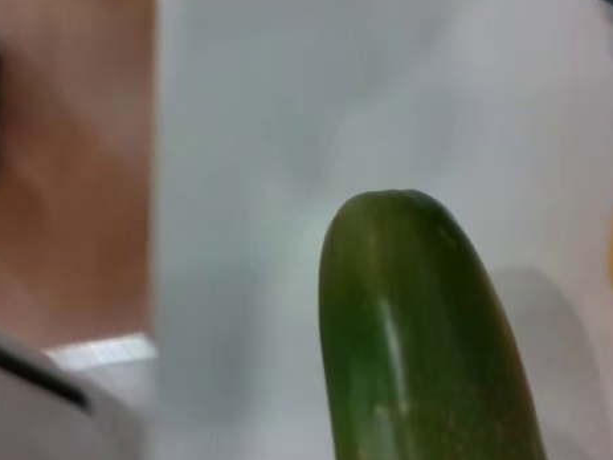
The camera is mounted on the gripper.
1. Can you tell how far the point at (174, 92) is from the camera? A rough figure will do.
Roughly 35 centimeters.
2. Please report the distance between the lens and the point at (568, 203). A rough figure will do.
The depth is 28 centimeters.
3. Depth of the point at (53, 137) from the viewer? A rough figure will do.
Roughly 151 centimeters from the viewpoint.
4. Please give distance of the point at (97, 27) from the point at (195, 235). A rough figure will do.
approx 136 centimeters
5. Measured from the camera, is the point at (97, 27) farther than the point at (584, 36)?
yes
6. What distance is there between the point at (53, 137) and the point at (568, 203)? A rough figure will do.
roughly 137 centimeters
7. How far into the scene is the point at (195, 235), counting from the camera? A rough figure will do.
Close to 32 centimeters.
